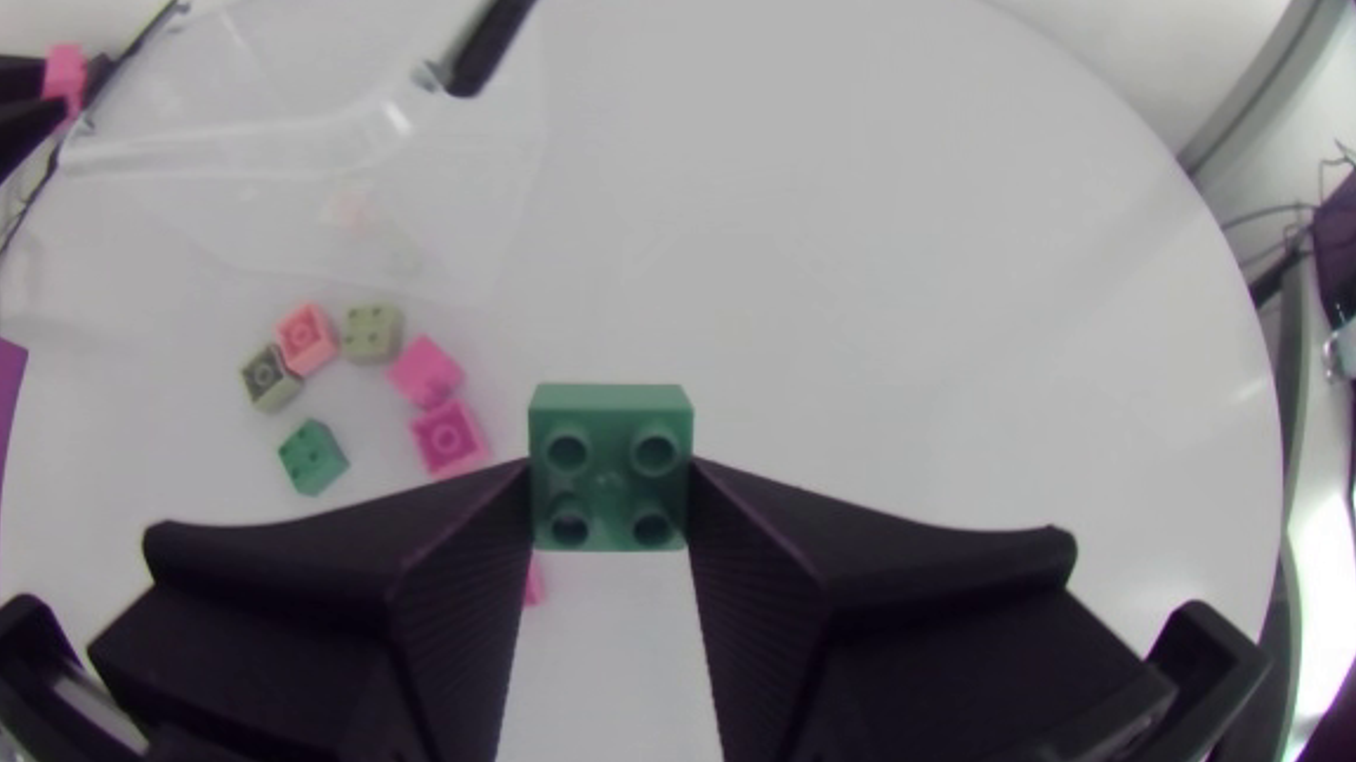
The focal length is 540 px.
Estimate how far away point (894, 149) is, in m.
0.33
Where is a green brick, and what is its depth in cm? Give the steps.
Pixel: (611, 473)
Edges: (610, 385), (610, 550)
Apparent span = 550 − 385 = 165 px
Actual span ≈ 3.2 cm
Depth = focal length × actual span / apparent span = 540 × 3.2 / 165 = 10.5 cm
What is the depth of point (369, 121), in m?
0.14
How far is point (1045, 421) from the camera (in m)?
0.25
